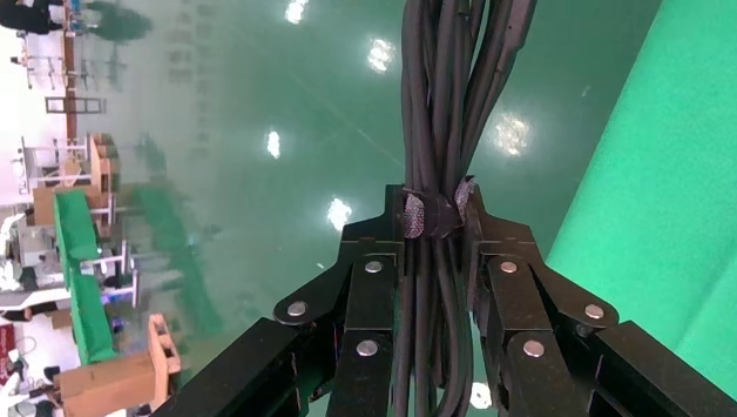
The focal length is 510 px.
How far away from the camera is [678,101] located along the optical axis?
0.321m

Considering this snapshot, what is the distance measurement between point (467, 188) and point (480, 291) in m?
0.038

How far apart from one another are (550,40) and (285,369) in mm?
371

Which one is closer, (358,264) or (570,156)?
(358,264)

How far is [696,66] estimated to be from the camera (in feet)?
1.013

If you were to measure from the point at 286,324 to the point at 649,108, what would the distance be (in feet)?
1.073

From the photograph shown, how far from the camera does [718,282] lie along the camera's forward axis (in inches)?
12.49

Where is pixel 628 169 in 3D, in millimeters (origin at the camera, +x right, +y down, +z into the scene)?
(189, -28, 357)

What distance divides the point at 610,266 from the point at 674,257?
48mm

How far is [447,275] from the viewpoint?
15.3 centimetres

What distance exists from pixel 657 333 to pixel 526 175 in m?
0.159

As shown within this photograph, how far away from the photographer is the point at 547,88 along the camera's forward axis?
15.80 inches

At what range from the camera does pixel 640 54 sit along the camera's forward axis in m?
0.337

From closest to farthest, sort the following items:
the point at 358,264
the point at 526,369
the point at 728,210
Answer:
the point at 526,369
the point at 358,264
the point at 728,210

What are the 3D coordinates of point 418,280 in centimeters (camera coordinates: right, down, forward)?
(1.5, 2.1, 15.4)

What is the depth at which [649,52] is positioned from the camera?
0.331 m

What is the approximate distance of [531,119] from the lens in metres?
0.418

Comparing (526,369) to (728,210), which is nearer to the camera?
(526,369)

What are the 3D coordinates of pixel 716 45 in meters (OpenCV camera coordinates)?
(0.216, -0.101, 0.297)

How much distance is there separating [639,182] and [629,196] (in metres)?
0.013

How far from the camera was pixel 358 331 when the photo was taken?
0.329ft

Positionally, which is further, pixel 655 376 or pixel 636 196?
pixel 636 196

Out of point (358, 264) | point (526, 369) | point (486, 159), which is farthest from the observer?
point (486, 159)
